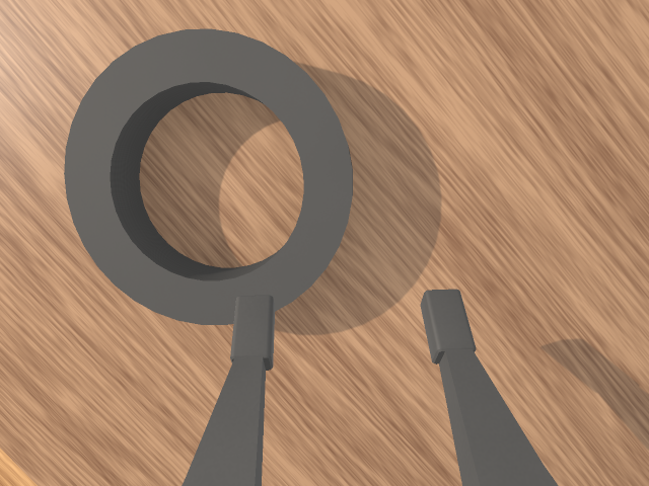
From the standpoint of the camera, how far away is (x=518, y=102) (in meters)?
0.181

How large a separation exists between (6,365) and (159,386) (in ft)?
0.252

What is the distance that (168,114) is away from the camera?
0.192 meters

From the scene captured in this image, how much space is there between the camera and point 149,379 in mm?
213

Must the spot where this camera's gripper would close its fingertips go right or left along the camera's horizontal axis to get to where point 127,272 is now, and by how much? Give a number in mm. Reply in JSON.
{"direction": "left", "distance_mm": 86}

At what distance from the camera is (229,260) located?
0.659 ft

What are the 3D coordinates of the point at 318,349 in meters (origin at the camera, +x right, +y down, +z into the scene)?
(-0.003, 0.049, 0.205)

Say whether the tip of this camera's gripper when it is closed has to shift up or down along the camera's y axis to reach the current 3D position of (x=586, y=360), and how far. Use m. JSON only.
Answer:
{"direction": "down", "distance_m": 0.036}

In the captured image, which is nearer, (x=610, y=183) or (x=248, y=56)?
(x=248, y=56)

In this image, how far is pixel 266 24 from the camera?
183 millimetres

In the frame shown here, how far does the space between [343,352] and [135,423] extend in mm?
109

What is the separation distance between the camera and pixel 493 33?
178 mm

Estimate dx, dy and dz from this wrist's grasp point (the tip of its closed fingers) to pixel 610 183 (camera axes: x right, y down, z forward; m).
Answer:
(0.111, -0.041, 0.057)

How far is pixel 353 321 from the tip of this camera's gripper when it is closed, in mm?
77

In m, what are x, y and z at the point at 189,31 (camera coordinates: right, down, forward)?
(-0.049, -0.077, 0.163)

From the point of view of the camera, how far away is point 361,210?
193 millimetres

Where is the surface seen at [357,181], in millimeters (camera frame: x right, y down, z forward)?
(14, -26, 191)

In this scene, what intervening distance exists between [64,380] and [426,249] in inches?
7.22

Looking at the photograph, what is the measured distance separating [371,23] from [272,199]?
0.083 metres

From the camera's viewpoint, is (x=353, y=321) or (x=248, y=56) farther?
(x=353, y=321)

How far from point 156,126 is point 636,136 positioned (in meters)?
0.199

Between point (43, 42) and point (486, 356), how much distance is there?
0.776ft

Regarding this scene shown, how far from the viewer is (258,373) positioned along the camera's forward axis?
0.357 ft

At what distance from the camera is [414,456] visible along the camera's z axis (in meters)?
0.210
